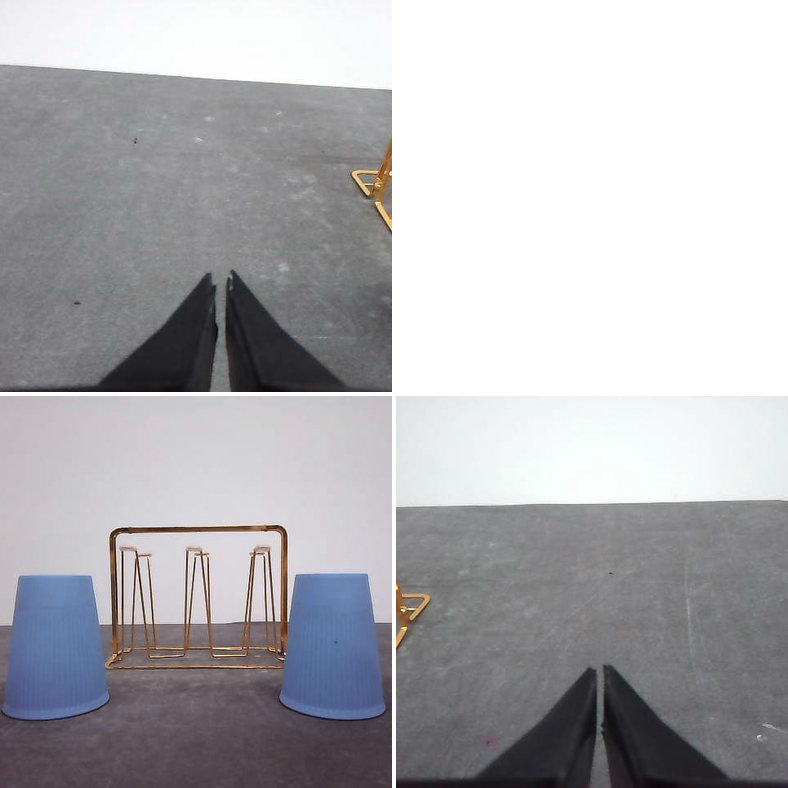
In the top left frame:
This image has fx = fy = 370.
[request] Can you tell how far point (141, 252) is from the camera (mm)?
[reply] Around 296mm
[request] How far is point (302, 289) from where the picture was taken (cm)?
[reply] Around 26.9cm
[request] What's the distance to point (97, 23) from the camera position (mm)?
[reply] Around 653mm
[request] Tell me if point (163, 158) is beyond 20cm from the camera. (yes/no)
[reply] Yes
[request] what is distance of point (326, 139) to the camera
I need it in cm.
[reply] Around 49.6cm
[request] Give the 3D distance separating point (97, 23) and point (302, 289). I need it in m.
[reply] Around 0.585m
